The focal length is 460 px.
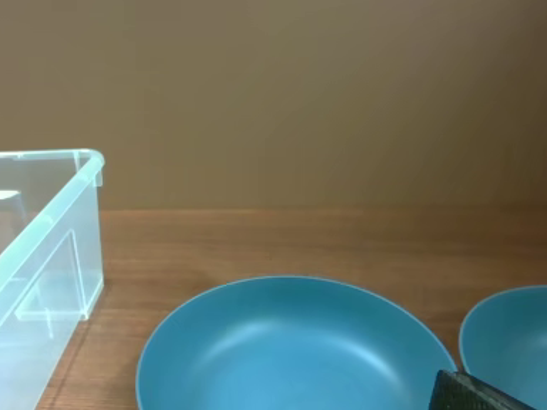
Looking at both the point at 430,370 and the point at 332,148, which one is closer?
the point at 430,370

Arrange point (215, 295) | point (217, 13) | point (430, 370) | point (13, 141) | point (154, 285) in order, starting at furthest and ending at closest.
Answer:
point (13, 141) > point (217, 13) > point (154, 285) > point (215, 295) > point (430, 370)

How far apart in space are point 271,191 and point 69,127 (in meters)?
0.281

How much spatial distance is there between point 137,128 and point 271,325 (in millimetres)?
336

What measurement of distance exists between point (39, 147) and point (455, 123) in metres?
0.539

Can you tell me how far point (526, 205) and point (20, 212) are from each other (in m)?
0.616

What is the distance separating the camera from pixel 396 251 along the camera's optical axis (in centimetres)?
52.5

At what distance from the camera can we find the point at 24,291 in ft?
0.886

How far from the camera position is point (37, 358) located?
30.8cm

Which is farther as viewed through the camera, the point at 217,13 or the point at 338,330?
the point at 217,13

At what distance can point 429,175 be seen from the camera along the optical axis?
630 mm

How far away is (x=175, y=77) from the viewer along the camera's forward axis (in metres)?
0.565

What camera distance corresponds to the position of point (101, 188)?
24.39 inches

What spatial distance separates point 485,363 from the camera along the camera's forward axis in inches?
13.32

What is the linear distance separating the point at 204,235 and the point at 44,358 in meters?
0.259

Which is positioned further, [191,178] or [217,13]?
[191,178]

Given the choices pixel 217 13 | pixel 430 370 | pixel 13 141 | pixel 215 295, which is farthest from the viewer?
pixel 13 141

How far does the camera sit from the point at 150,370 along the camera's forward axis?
0.295 metres

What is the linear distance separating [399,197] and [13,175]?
0.472m

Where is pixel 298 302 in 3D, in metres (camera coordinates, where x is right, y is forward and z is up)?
(0.020, 0.387, -0.081)

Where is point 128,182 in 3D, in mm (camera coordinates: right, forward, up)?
(-199, 618, 30)

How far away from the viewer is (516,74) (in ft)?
1.909

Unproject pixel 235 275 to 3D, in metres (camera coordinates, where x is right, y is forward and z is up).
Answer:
(-0.040, 0.475, -0.073)
